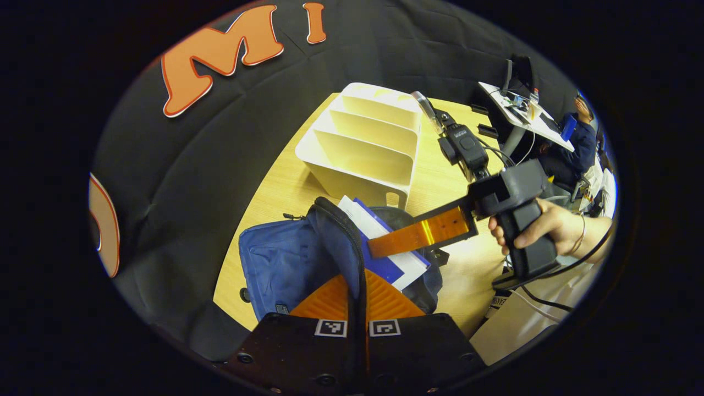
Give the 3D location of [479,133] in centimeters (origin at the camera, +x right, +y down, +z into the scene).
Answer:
(48.7, -29.6, 49.1)

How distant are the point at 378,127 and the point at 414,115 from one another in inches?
5.17

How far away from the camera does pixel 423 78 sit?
0.764 metres

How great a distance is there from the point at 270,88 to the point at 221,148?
0.246 m

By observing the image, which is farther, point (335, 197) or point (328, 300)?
point (335, 197)

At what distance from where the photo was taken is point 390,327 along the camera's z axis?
0.065 m

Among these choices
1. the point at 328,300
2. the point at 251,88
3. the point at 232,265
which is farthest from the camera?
the point at 232,265

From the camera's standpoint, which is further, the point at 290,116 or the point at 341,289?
the point at 290,116

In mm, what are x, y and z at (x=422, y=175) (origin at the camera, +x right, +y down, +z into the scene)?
(201, -85, 462)

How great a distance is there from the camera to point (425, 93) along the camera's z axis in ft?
2.847

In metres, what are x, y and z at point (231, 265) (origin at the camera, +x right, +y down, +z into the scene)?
(-0.387, 0.233, 0.441)

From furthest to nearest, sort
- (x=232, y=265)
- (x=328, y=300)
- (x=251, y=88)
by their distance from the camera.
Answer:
(x=232, y=265) > (x=251, y=88) > (x=328, y=300)

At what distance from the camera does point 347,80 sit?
2.194ft

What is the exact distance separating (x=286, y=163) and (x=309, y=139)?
0.246 m

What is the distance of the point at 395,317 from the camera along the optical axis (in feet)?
0.261

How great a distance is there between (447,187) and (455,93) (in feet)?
2.926

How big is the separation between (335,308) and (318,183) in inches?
17.78

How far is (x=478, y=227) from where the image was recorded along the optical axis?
360 mm

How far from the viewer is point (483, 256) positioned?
12.84 inches

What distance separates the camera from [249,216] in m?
0.507

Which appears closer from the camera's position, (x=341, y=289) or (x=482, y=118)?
(x=341, y=289)

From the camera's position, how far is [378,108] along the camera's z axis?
1.476 ft
